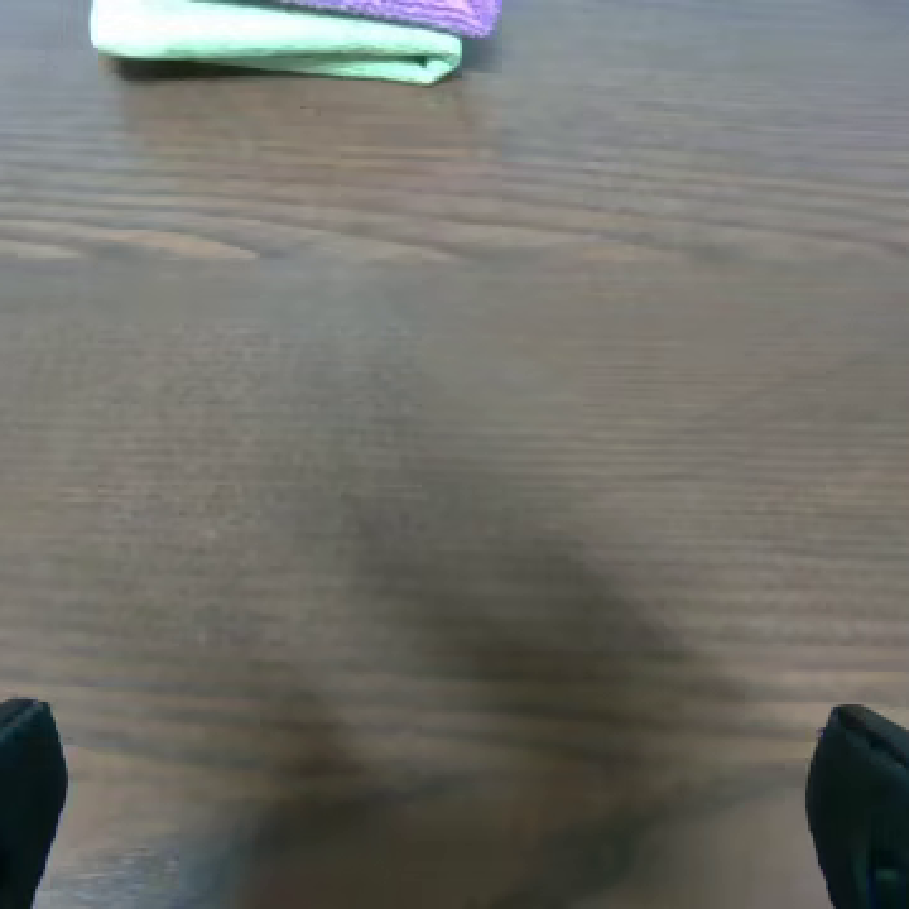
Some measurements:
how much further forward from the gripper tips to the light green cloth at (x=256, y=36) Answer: 31.7 centimetres more.
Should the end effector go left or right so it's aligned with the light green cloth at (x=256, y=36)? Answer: I'd say left.
